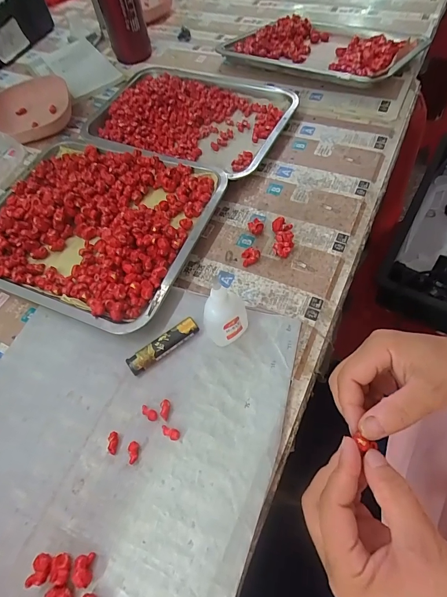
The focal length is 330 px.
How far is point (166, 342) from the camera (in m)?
0.341
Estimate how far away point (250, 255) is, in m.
0.387
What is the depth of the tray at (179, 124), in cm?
53.1
